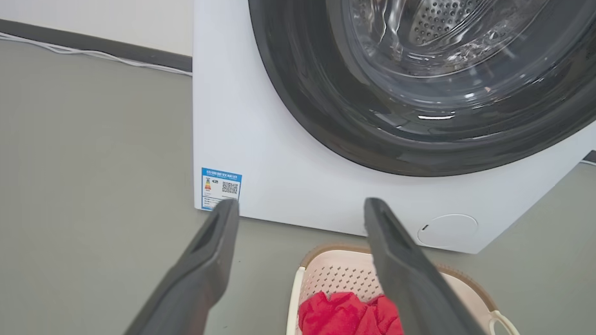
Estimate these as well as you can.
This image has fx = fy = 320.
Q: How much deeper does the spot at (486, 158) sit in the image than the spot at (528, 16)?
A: 6.6 cm.
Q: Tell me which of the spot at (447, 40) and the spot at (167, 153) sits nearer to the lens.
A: The spot at (447, 40).
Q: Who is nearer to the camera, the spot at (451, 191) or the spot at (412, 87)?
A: The spot at (412, 87).
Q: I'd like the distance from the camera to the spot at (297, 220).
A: 63.6 cm.
